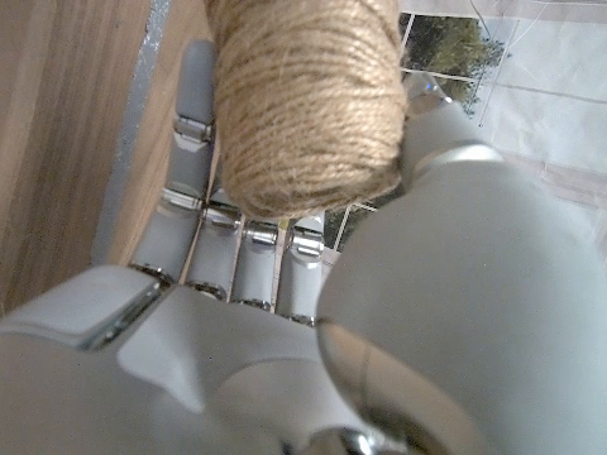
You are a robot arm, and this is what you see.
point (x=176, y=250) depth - 96 millimeters.
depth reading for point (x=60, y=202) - 202 millimeters.
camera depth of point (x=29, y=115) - 169 millimeters.
